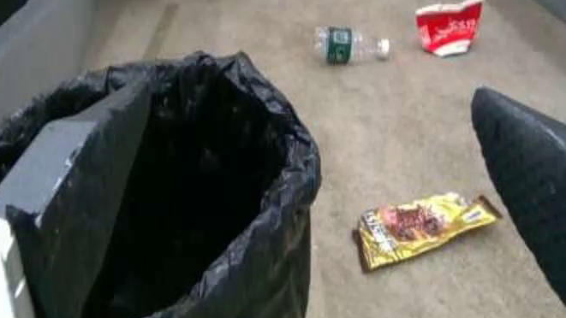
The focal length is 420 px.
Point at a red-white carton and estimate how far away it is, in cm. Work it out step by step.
Pixel: (449, 26)
Opposite edges: (418, 34), (479, 23)
Span in the image = sqrt((479 - 418)^2 + (34 - 23)^2) = 62 px
Actual span: about 15.4 cm
Depth = focal length * actual span / span in the image = 420 * 15.4 / 62 = 104.3 cm
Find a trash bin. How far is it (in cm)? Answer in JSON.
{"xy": [211, 236], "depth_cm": 43.6}
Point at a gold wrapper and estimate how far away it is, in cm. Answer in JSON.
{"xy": [425, 222], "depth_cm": 61.1}
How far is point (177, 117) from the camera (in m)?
0.405
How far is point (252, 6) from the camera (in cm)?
131.4
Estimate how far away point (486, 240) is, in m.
0.593
